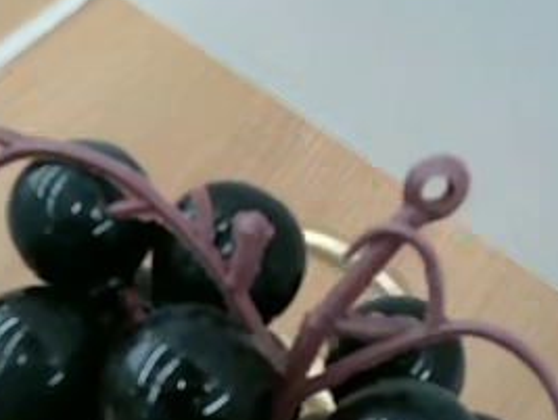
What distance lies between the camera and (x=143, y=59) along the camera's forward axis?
0.378 meters

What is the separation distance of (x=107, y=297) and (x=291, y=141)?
0.242 meters

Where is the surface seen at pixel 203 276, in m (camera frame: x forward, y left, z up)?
(0.117, 0.011, -0.010)

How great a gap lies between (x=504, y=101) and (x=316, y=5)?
0.266 ft

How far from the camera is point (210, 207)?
0.121 metres

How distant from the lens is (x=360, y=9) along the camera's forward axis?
1.001 feet

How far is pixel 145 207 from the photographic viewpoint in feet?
0.381

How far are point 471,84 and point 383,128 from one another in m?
0.053

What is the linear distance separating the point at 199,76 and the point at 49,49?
71 mm

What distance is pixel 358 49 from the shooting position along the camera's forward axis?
31.8 cm

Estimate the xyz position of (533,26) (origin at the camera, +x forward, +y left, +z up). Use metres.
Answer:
(0.260, -0.078, 0.056)

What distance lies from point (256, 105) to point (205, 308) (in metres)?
0.264

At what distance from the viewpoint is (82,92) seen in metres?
0.364

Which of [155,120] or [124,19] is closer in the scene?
[155,120]

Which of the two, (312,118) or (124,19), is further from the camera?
(124,19)

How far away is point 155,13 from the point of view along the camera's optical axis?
394mm

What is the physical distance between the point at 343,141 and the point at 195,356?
265mm

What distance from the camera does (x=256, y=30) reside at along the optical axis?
0.351m

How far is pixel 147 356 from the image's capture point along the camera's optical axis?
0.336 feet

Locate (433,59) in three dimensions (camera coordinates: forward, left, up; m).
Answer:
(0.296, -0.054, 0.052)
